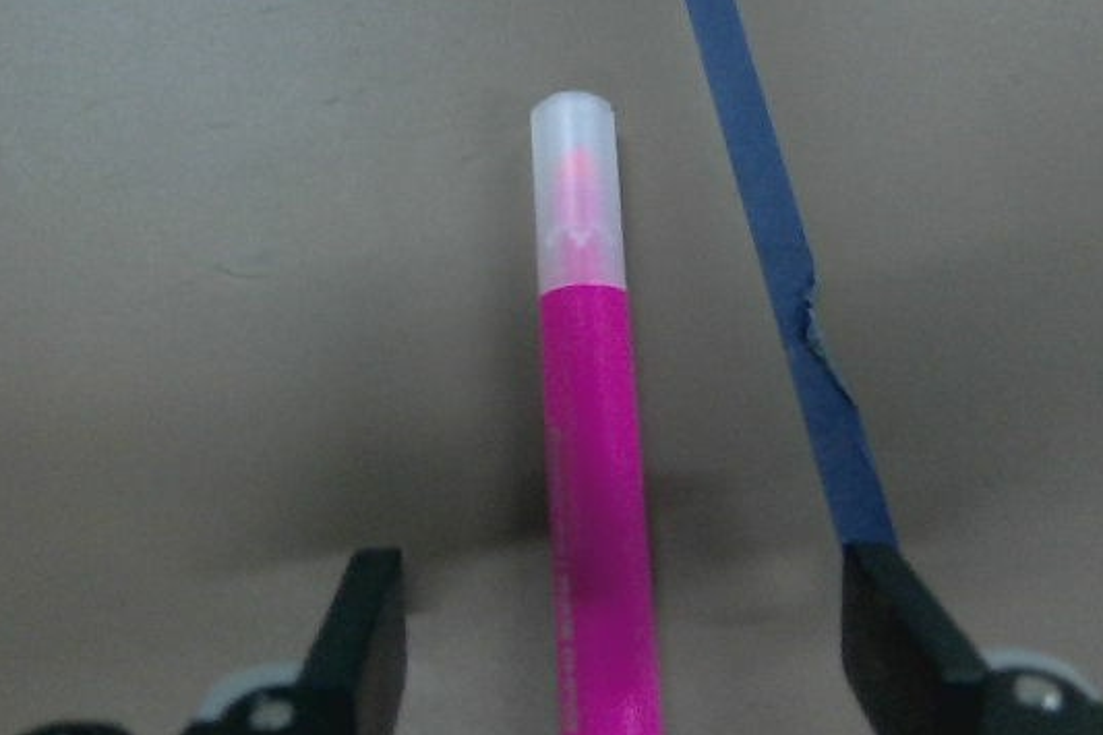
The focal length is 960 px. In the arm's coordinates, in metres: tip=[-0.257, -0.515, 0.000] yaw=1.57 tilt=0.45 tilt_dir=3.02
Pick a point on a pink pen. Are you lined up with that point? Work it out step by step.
Pink pen: pixel (599, 448)
Where the gripper would land: (619, 589)
Gap right in the image ≈ -0.003 m
Gap up in the image ≈ 0.021 m
Image right, in the arm's axes = (cos(yaw), sin(yaw)) = (cos(1.57), sin(1.57)) = (0.001, 1.000)
Image up, in the arm's axes = (-sin(yaw), cos(yaw)) = (-1.000, 0.001)
Move = gap right × image right + gap up × image up = -0.003 × (0.001, 1.000) + 0.021 × (-1.000, 0.001) = (-0.021, -0.003) m
Target = tip + move = (-0.257, -0.515) + (-0.021, -0.003) = (-0.278, -0.518) m
Distance to move = √((-0.021)² + (-0.003)²) = 0.021 m
Lined up (within 0.02 m)? 0.021 ≥ 0.02, so no
